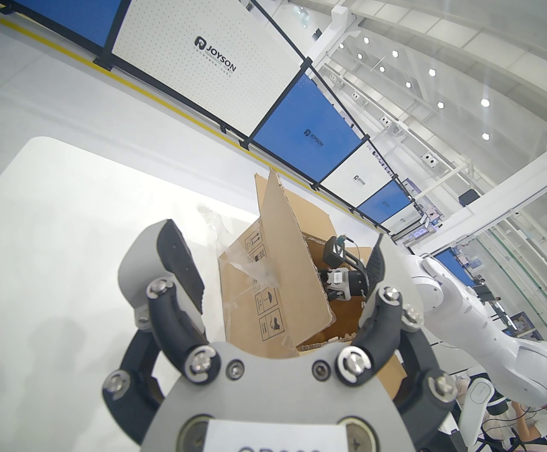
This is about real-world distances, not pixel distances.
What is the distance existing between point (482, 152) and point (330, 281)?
7105 mm

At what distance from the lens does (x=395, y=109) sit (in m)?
6.021

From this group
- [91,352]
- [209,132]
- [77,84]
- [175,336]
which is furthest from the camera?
[209,132]

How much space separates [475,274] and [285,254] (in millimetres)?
7192

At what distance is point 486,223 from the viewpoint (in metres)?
4.334

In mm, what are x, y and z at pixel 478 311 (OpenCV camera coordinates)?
(361, 155, 343)

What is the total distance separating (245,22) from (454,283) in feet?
7.741

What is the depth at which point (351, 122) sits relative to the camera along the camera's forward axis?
2.728 meters

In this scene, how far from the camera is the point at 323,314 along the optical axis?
203 mm

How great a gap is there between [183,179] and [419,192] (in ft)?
20.536

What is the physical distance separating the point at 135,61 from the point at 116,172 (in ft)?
6.633

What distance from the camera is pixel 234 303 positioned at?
38.1cm

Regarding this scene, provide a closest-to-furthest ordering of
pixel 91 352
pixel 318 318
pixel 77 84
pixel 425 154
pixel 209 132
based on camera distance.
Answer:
pixel 318 318
pixel 91 352
pixel 77 84
pixel 209 132
pixel 425 154

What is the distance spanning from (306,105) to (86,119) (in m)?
2.068

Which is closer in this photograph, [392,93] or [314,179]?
[314,179]

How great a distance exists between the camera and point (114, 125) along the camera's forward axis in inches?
51.71

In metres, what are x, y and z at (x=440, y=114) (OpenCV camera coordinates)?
(4.589, -3.170, 5.513)

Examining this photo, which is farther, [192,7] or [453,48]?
[453,48]

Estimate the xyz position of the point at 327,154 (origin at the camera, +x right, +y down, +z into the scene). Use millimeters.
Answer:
(714, -1055, 3002)

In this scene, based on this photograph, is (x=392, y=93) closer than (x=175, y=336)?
No

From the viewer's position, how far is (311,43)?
5.248m

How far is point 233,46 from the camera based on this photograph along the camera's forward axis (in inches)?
69.96

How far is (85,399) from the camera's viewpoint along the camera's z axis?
216 mm
